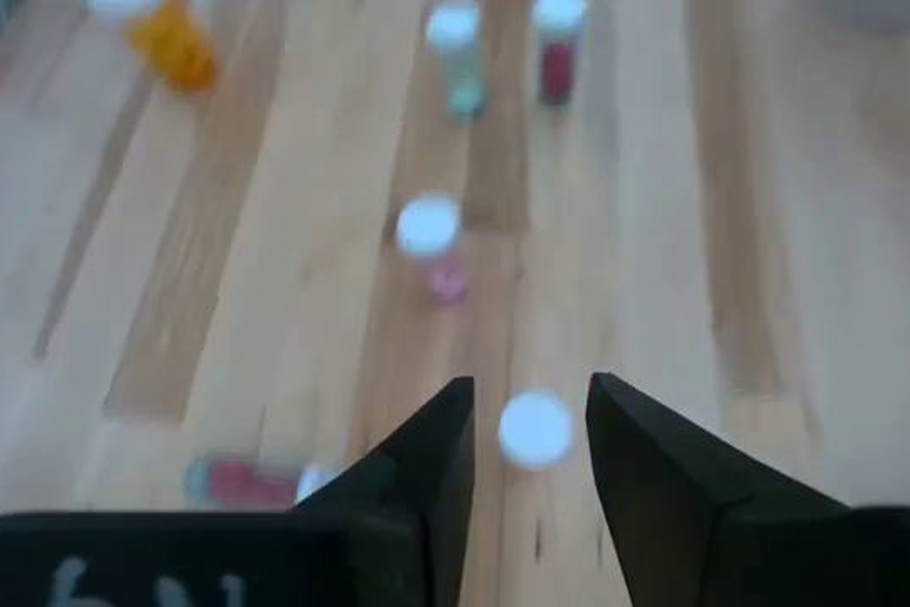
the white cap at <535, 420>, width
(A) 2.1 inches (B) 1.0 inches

B

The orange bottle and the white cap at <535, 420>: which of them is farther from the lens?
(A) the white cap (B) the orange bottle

B

